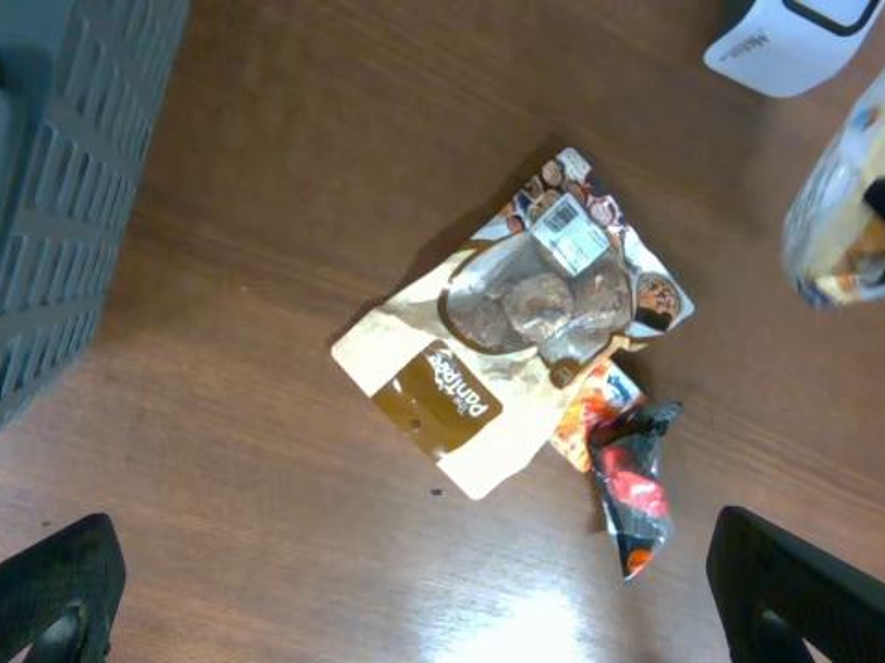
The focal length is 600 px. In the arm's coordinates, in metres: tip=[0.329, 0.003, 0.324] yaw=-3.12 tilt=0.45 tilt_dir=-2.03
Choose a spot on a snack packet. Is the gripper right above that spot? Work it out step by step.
Snack packet: pixel (465, 356)
Spot straight below the gripper: (318, 350)
Offset right in the picture: about 0.100 m
Offset up in the picture: about -0.002 m
Picture right, in the arm's axes = (cos(yaw), sin(yaw)) = (cos(-3.12), sin(-3.12)) = (-1.000, -0.022)
Picture up, in the arm's axes = (-sin(yaw), cos(yaw)) = (0.022, -1.000)
Move = offset right * picture right + offset up * picture up = 0.100 * (-1.000, -0.022) + (-0.002) * (0.022, -1.000) = (-0.100, 0.000) m
Goal = tip + move = (0.329, 0.003) + (-0.100, 0.000) = (0.229, 0.003) m
Distance to move = sqrt((-0.100)^2 + 0.000^2) = 0.100 m
Lined up (within 0.02 m)? 0.100 >= 0.02, so no
